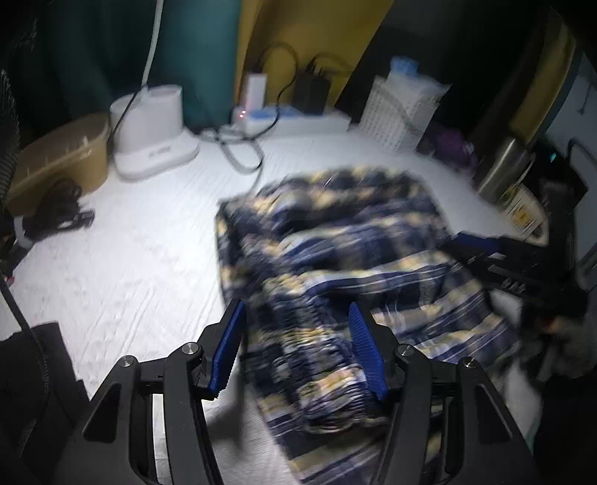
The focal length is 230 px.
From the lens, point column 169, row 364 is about 62 millimetres away.
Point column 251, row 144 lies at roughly 267 millimetres from the camera.
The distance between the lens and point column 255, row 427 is 96 millimetres.
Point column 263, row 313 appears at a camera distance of 122 millimetres.
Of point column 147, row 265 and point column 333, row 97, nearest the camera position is point column 147, row 265.
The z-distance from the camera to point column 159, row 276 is 138 millimetres.
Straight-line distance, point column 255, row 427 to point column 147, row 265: 128 millimetres.
